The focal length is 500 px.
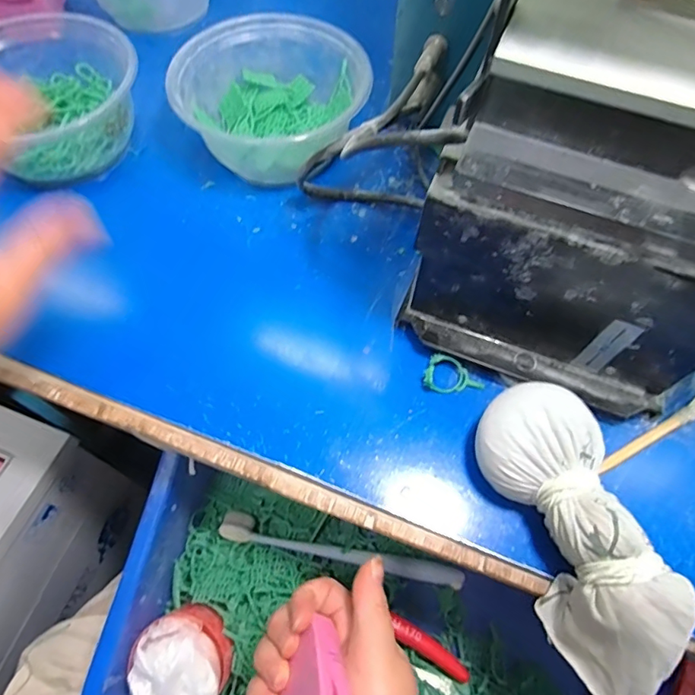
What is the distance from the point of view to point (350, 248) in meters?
0.34

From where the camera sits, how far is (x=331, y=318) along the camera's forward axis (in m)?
0.32

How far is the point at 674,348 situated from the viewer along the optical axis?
0.24 meters

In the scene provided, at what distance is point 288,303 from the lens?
0.32 m

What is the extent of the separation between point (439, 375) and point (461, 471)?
0.06m

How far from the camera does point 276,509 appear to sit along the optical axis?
0.39m

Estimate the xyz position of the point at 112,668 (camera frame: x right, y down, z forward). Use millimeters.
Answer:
(-151, 206, 319)

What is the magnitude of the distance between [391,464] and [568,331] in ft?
0.39

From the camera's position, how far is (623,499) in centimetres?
26.7

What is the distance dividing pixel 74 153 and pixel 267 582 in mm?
335

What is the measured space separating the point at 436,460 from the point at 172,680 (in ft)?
0.74

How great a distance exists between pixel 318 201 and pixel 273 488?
20.7cm

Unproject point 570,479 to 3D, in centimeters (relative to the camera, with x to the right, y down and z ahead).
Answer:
(10.4, 6.2, 23.2)

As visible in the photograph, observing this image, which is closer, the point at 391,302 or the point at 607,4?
the point at 607,4

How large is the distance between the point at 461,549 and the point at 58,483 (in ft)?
1.22

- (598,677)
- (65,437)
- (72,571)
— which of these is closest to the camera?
(598,677)

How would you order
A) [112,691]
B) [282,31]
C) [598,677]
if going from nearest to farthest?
[598,677], [112,691], [282,31]

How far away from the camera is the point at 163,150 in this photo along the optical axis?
1.268ft

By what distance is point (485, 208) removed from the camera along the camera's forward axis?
0.21 m

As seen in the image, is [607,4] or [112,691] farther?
[112,691]

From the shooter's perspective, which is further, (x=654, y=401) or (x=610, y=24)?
(x=654, y=401)

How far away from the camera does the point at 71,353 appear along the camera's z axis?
0.30 m

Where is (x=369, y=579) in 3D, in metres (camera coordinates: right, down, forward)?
(0.012, 0.126, 0.269)
